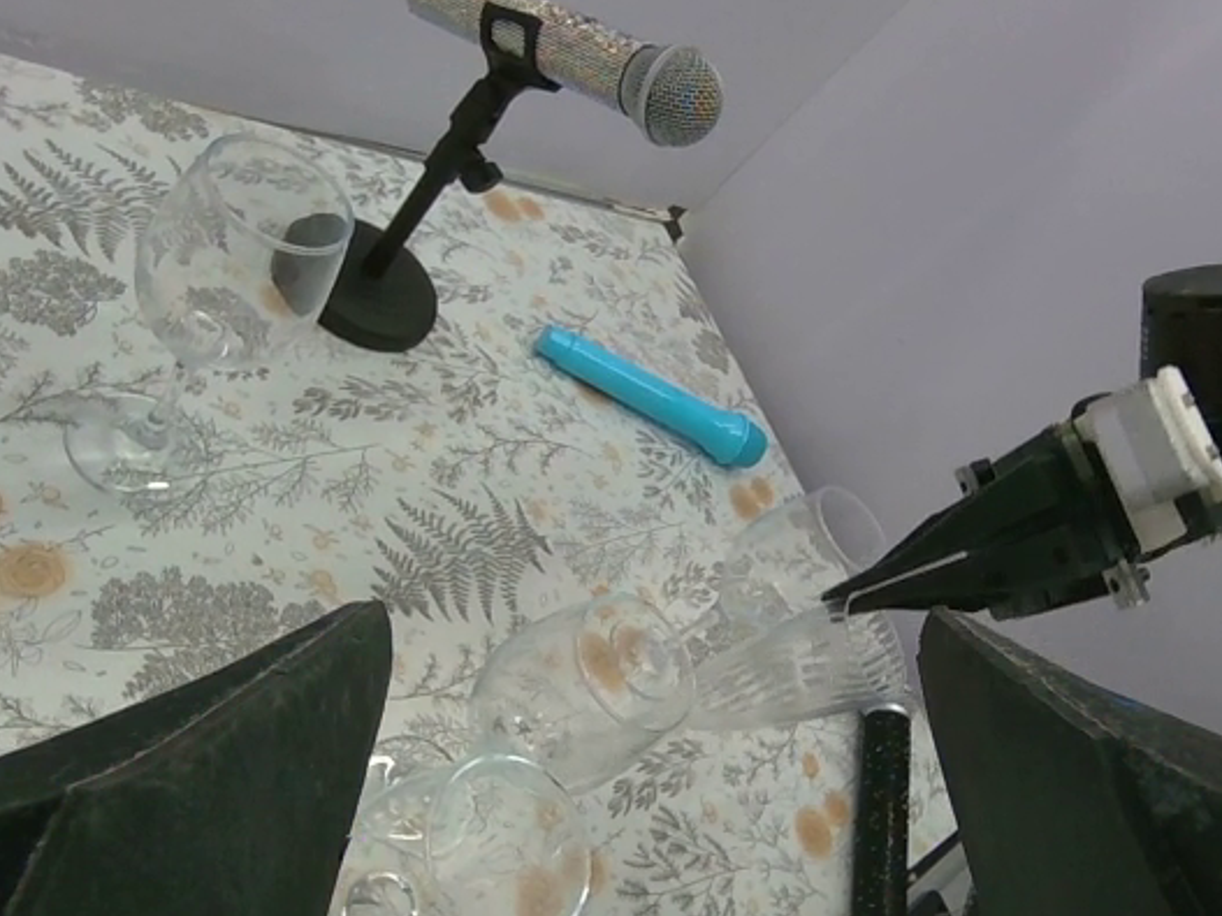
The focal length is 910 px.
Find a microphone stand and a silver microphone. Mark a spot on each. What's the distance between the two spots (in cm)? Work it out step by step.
Microphone stand: at (386, 304), depth ≈ 64.6 cm
Silver microphone: at (664, 89), depth ≈ 46.6 cm
Offset across the image ≈ 21.0 cm
Depth offset = 64.6 − 46.6 = 18.0 cm
Total distance = √(offset across the image² + depth offset²) = √(21.0² + 18.0²) = 27.7 cm
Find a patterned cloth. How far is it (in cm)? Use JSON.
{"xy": [446, 478], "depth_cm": 62.5}
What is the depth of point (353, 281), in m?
0.635
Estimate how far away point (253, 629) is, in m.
0.480
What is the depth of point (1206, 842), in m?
0.071
